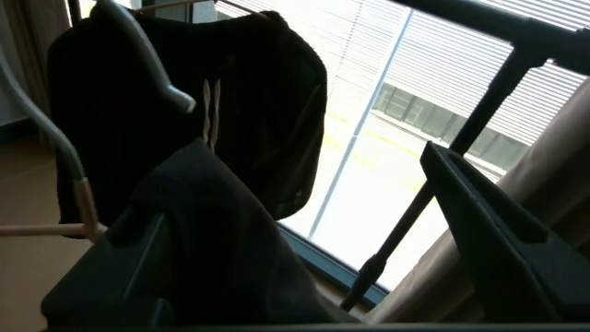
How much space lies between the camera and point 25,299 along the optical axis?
3.503ft

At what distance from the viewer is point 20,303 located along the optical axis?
1.05 metres

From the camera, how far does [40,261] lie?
1173mm

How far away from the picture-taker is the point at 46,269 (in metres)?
1.16
